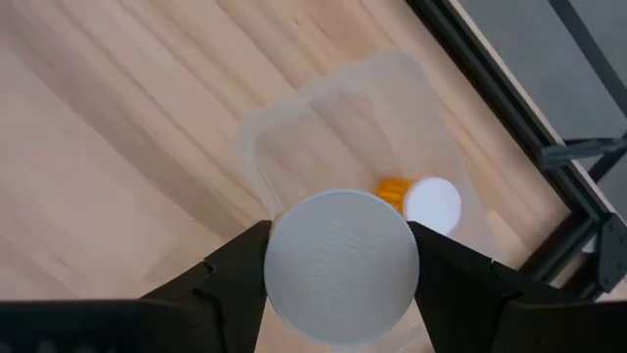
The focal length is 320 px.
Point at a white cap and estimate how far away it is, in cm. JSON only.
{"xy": [340, 268], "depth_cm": 8.9}
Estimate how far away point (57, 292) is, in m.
0.263
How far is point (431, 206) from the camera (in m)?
0.233
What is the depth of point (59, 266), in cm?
26.2
